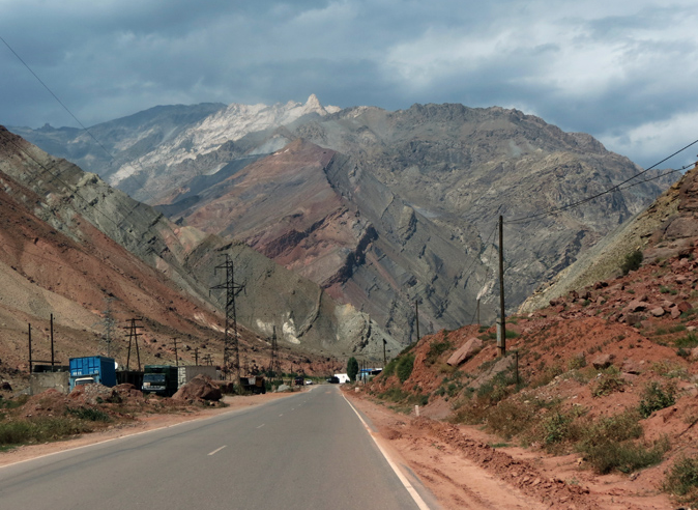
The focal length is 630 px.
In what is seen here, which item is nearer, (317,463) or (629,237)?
(317,463)

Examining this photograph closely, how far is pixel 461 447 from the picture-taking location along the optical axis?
16843 millimetres

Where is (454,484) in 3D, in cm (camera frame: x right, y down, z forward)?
(195, 424, 1157)

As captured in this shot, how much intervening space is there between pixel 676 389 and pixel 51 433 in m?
19.4

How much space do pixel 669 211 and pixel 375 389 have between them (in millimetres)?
32786

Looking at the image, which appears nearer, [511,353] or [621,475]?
[621,475]

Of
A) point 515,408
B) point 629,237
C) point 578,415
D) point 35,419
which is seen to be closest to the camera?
point 578,415

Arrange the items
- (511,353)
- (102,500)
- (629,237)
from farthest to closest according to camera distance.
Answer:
(629,237) → (511,353) → (102,500)

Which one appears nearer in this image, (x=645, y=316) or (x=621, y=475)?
(x=621, y=475)

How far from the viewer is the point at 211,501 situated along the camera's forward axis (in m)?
9.45

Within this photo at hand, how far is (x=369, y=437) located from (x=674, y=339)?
1090cm

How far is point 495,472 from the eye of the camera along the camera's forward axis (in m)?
12.7

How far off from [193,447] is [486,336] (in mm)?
27021

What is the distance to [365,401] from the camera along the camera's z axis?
52807 mm

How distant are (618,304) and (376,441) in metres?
19.9

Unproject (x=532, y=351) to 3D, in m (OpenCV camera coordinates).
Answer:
(8.23, 4.33, 27.85)

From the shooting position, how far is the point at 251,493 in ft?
32.9

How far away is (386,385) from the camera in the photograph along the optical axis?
6025cm

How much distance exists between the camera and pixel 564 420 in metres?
15.3

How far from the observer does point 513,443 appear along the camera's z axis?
17.2 m

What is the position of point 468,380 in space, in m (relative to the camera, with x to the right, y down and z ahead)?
(6.21, 6.52, 32.35)

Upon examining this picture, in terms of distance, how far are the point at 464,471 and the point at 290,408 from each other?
26.1 meters

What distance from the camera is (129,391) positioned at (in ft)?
142
